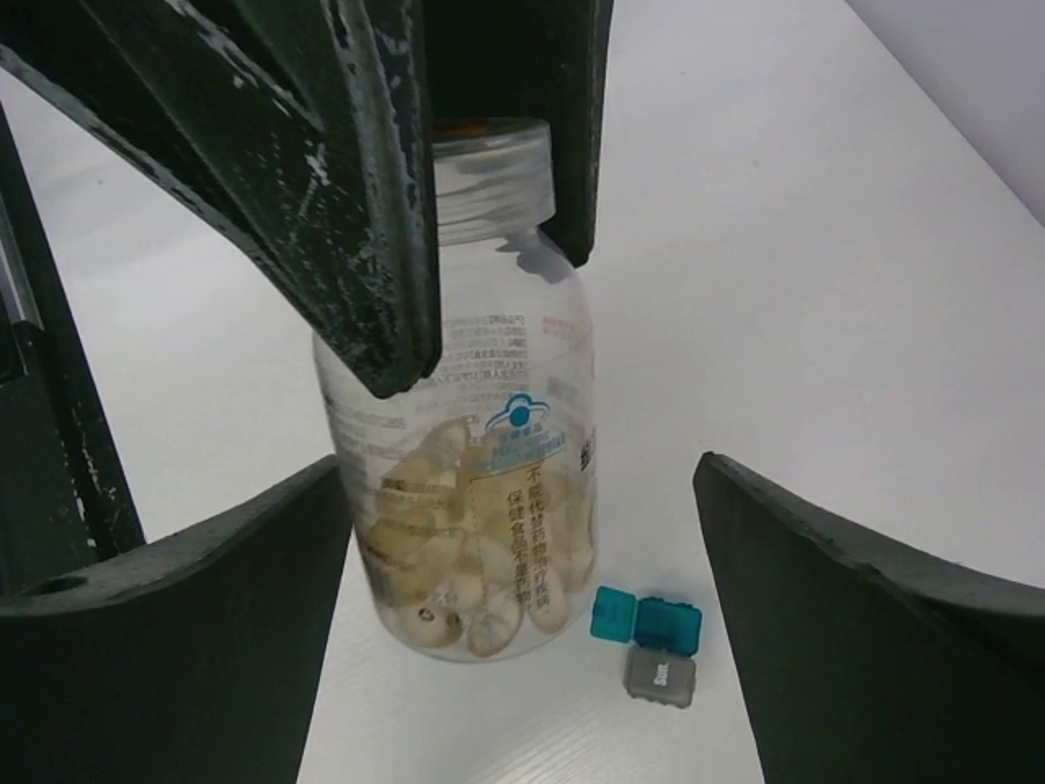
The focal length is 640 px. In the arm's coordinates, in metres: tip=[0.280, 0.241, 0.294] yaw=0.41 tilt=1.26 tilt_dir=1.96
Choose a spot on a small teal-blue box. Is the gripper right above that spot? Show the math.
Small teal-blue box: at (665, 623)
Where the gripper would land: (524, 468)
Error right in the picture ≈ 0.094 m
Error up in the picture ≈ -0.027 m
Picture right, in the arm's axes = (cos(yaw), sin(yaw)) = (cos(0.41), sin(0.41)) = (0.917, 0.399)
Picture up, in the arm's axes = (-sin(yaw), cos(yaw)) = (-0.399, 0.917)
Move = error right · picture right + error up · picture up = 0.094 · (0.917, 0.399) + (-0.027) · (-0.399, 0.917) = (0.097, 0.013) m
New position = tip + move = (0.280, 0.241) + (0.097, 0.013) = (0.377, 0.254) m
Length of the move = √(0.097² + 0.013²) = 0.098 m
Lined up (within 0.02 m)? 0.098 ≥ 0.02, so no
